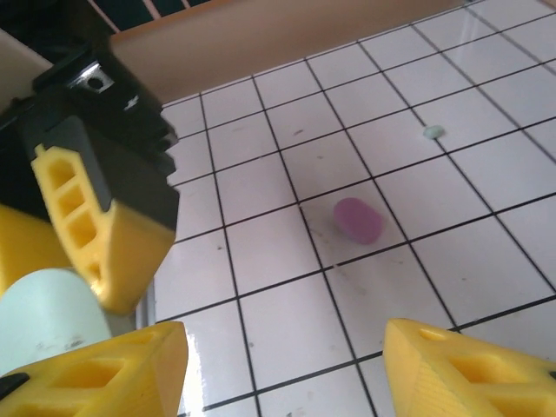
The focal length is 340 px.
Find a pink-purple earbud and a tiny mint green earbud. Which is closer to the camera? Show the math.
Pink-purple earbud: at (358, 220), depth ~ 40.0 cm
Tiny mint green earbud: at (432, 131), depth ~ 45.4 cm
Compare the depths: 40.0 < 45.4
Answer: pink-purple earbud
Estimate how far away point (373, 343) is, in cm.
32.9
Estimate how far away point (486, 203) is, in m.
0.389
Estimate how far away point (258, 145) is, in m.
0.516
